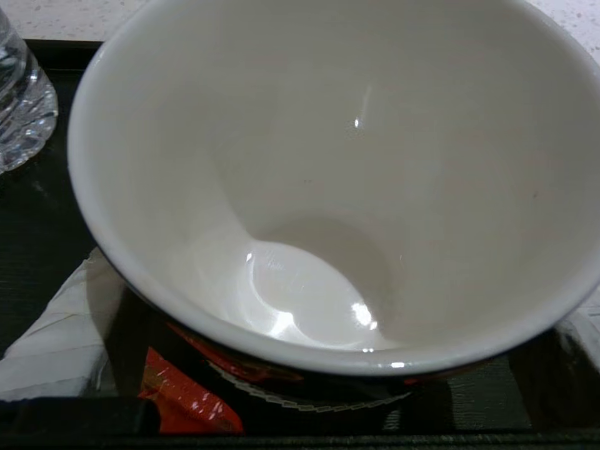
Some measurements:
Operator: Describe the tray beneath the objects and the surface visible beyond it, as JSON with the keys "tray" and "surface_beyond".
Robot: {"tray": "dark, with a raised rim", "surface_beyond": "pale and speckled"}
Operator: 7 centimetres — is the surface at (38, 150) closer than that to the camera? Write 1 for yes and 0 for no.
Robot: 0
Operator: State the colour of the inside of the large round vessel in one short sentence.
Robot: The inside of the vessel is off-white.
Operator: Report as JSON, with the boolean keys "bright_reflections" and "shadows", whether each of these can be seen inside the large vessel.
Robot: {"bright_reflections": true, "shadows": true}
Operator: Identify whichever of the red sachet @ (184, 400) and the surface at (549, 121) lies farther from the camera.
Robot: The red sachet @ (184, 400)
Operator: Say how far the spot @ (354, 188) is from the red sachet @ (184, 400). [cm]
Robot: 8.7 centimetres
